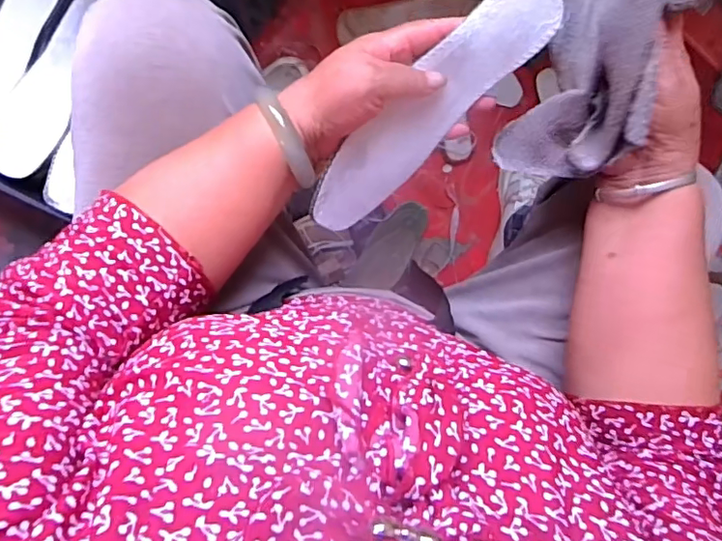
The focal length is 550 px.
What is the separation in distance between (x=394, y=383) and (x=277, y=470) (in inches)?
3.28

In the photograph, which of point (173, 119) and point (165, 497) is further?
point (173, 119)

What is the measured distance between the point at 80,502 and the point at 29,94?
556 millimetres

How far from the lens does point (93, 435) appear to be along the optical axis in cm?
28.0

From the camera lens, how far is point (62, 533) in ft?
0.73

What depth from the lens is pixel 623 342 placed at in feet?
1.23

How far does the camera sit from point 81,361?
1.020ft

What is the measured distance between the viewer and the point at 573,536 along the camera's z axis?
0.839ft

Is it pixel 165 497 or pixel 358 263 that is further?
pixel 358 263

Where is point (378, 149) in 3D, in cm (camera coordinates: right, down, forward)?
(1.3, -8.8, 38.9)

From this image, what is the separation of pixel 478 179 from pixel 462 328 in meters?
0.42

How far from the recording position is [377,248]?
0.85 m

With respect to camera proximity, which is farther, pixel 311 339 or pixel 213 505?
pixel 311 339

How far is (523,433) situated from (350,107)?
21.4 cm

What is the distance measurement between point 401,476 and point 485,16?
28.3 cm

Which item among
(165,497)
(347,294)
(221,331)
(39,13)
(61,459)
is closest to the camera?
(165,497)

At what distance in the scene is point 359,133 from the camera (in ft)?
1.23

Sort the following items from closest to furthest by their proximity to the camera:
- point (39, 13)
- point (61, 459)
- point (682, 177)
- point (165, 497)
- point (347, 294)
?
point (165, 497) → point (61, 459) → point (682, 177) → point (347, 294) → point (39, 13)

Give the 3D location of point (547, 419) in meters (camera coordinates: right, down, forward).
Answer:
(0.103, 0.082, 0.309)

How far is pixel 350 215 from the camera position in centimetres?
41.6

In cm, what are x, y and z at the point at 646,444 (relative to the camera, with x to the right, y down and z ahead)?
(18.3, 11.1, 35.9)

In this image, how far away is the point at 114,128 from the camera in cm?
35.5

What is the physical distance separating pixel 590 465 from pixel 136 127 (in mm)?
335
